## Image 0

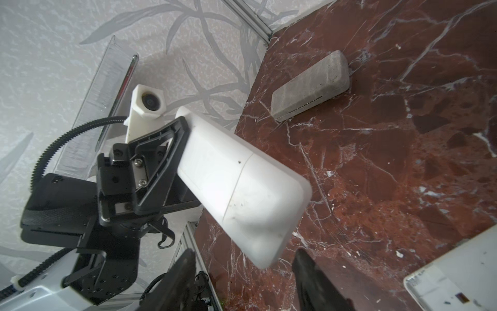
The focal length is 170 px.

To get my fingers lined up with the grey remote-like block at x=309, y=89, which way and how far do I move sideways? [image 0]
133 mm right
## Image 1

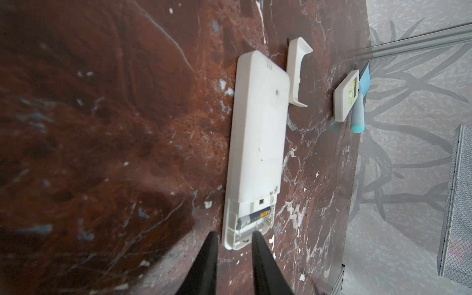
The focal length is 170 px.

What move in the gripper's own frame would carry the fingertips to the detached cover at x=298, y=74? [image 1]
66 mm right, 74 mm up, 118 mm forward
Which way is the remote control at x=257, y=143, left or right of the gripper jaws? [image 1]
right
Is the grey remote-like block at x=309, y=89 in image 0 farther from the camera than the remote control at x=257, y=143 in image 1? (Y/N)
Y
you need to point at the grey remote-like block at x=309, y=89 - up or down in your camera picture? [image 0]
up
